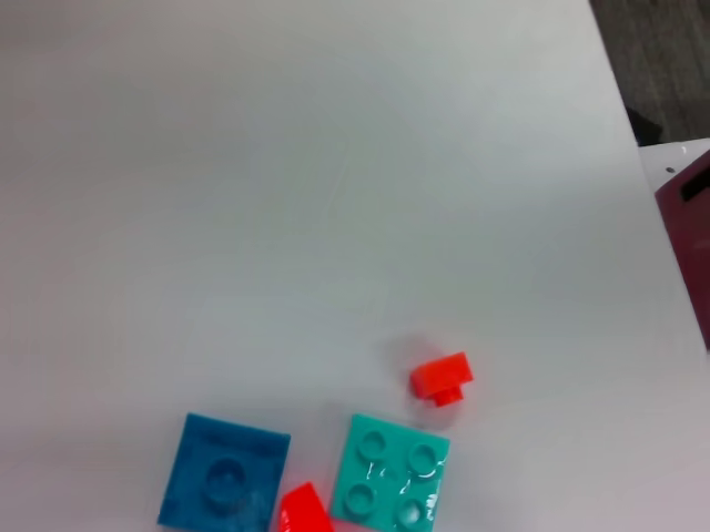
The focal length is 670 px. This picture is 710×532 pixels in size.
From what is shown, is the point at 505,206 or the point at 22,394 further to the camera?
the point at 505,206

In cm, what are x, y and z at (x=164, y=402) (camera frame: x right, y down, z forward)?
(-5.7, 4.1, 21.1)

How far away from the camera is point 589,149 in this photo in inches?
9.85

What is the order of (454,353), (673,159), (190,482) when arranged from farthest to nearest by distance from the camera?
(673,159)
(454,353)
(190,482)

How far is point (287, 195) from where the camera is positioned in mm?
234

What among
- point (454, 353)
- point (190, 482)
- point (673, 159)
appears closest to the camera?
point (190, 482)

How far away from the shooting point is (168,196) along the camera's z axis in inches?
9.05

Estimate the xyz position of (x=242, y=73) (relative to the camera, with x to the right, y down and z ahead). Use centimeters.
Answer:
(-3.8, -7.1, 24.5)

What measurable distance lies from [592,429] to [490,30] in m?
0.151

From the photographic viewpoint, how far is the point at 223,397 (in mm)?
213

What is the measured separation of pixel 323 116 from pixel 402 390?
0.332 feet

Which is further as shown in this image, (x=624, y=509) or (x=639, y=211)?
(x=639, y=211)

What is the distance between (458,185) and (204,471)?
0.128m

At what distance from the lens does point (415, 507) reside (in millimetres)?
198

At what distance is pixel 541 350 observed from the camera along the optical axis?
0.227 meters

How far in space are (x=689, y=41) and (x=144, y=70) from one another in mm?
1170

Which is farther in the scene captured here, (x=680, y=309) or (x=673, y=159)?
(x=673, y=159)

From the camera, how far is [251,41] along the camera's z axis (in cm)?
24.9

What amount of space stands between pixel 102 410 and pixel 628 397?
168 mm

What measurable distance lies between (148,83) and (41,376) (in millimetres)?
106

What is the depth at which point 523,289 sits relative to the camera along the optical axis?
0.232 meters

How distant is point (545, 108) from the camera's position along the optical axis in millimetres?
253

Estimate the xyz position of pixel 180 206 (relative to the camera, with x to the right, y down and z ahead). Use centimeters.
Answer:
(-5.7, -2.2, 22.9)
